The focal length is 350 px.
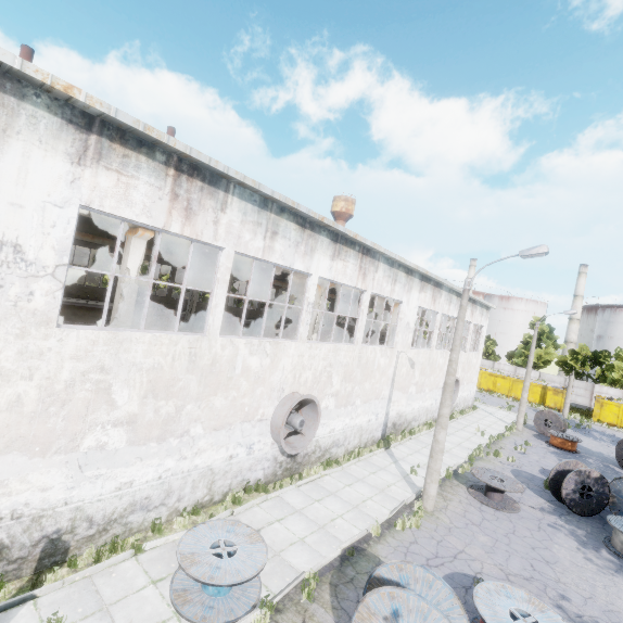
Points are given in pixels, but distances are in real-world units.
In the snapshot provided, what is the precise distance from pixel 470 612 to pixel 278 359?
852 cm

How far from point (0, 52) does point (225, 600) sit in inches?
450

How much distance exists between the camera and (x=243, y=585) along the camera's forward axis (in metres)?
8.32

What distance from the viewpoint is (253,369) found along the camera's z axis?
38.0 ft

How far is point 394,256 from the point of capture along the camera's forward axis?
1696cm

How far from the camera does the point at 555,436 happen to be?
25898mm

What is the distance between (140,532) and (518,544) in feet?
40.4

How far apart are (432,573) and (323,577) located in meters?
3.40

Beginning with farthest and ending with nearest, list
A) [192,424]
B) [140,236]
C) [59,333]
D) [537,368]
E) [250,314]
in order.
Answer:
[537,368] > [250,314] > [140,236] > [192,424] > [59,333]

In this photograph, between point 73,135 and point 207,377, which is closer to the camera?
point 73,135

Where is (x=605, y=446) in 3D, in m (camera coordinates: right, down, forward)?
(23.76, 10.92, 28.83)

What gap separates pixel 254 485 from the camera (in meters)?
12.3

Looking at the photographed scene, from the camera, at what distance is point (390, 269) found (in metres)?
17.7

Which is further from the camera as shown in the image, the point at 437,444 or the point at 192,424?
the point at 437,444

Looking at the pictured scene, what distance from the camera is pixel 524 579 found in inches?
419

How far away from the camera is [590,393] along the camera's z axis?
148 ft

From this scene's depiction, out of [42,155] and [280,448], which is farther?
[280,448]

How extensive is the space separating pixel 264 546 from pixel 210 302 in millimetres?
6418

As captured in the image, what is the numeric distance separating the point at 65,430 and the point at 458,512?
13678 millimetres

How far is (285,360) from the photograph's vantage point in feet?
41.8

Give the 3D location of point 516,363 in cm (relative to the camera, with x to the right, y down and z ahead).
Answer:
(3202, 803, 5520)

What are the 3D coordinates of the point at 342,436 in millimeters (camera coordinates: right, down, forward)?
(1444, 5895, 16558)

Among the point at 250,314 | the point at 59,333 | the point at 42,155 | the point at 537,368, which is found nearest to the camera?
the point at 42,155
